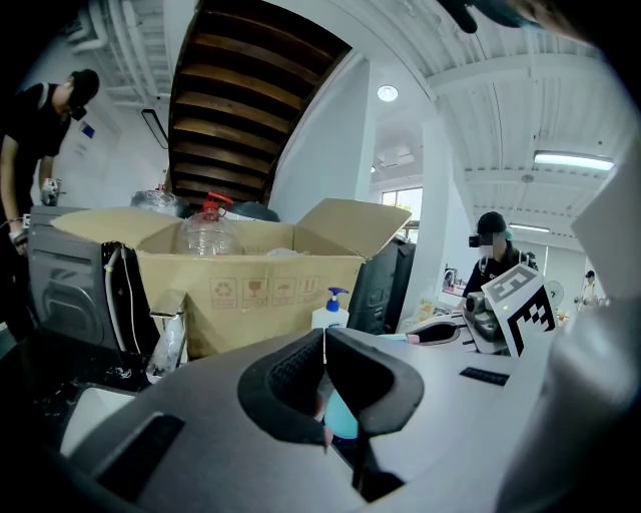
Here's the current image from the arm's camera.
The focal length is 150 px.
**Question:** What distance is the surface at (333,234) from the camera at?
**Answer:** About 23.3 inches

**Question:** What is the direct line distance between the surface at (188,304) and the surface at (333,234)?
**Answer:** About 19.8 inches

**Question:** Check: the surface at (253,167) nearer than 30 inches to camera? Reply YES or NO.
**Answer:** NO

